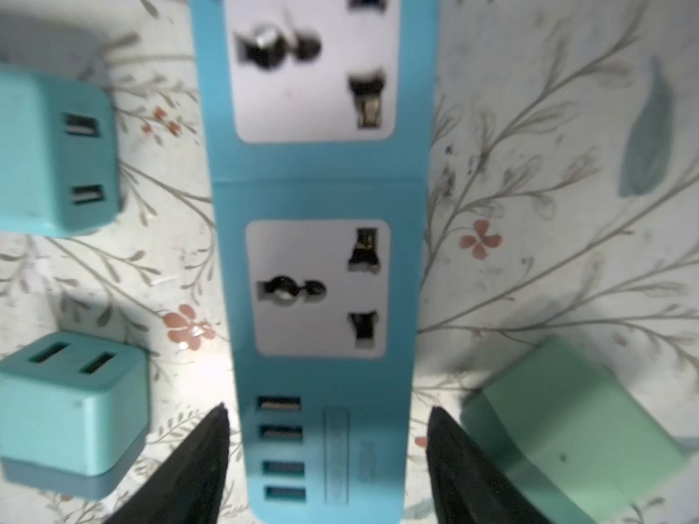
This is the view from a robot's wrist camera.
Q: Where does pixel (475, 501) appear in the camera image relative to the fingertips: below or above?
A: below
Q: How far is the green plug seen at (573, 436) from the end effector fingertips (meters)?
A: about 0.071 meters
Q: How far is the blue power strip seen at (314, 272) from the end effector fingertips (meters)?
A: about 0.052 meters
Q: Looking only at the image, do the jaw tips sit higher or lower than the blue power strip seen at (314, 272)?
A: lower
